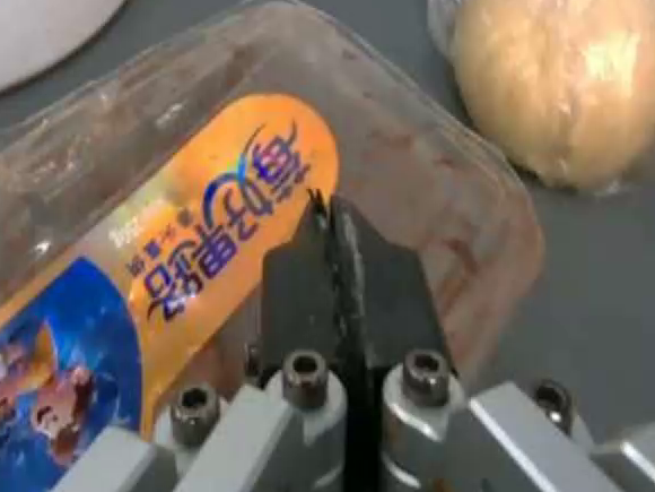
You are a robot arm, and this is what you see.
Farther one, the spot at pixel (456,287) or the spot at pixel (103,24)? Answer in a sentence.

The spot at pixel (103,24), it's more distant.

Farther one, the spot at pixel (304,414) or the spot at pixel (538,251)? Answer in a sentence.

The spot at pixel (538,251), it's more distant.

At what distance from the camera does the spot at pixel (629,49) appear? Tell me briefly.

Roughly 0.183 metres from the viewpoint.

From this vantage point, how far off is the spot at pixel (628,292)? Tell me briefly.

Depth: 0.187 metres.

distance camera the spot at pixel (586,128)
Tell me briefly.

Estimated at 0.190 metres.

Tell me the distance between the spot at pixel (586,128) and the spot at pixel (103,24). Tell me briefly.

Somewhere around 0.182 metres.

